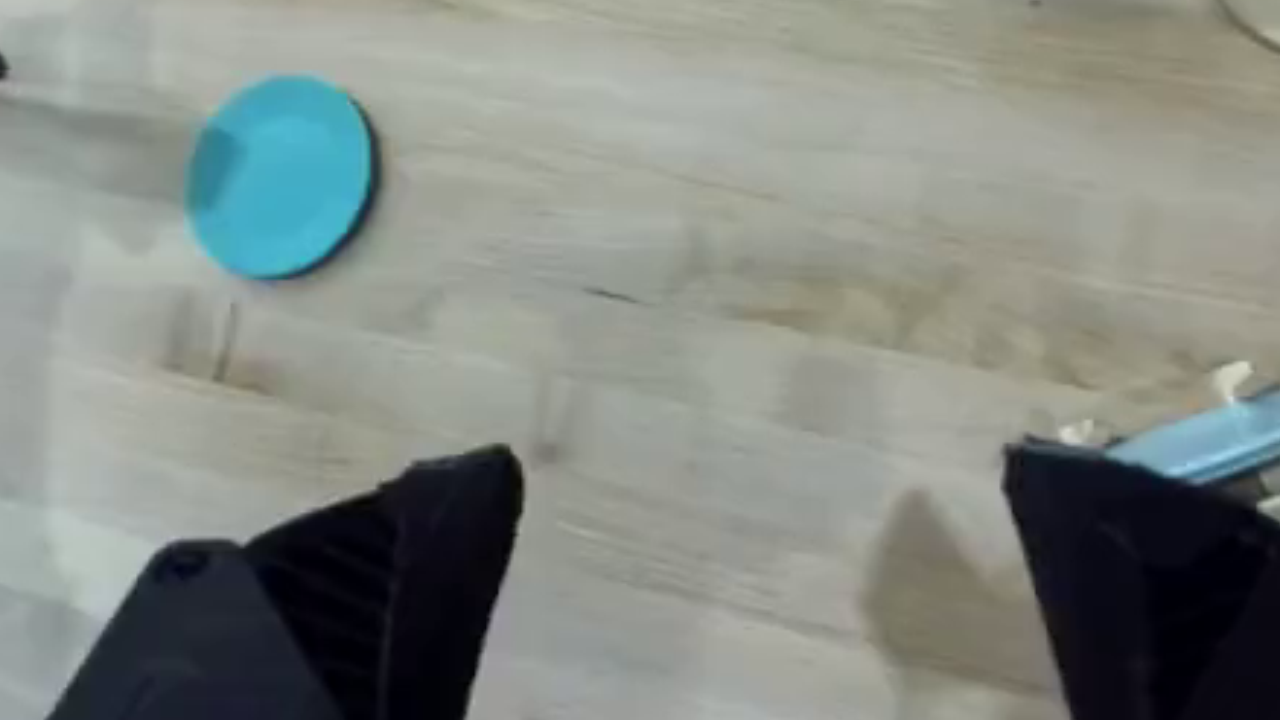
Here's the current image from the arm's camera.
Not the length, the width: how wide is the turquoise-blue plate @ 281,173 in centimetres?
11.6 cm
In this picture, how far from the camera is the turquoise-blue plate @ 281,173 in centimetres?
58.9 cm
